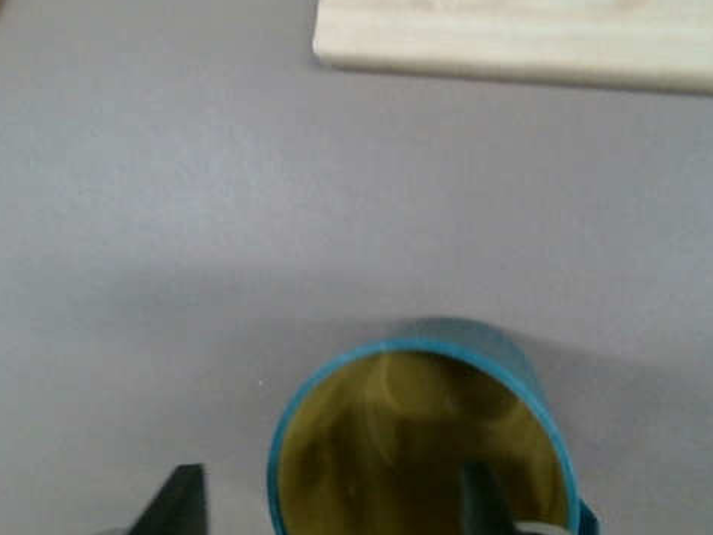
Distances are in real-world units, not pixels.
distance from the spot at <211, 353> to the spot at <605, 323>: 17.5 cm
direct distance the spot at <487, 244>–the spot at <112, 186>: 18.5 cm
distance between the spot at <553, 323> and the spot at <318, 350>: 10.2 cm
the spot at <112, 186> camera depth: 29.1 cm
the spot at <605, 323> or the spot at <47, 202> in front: the spot at <605, 323>
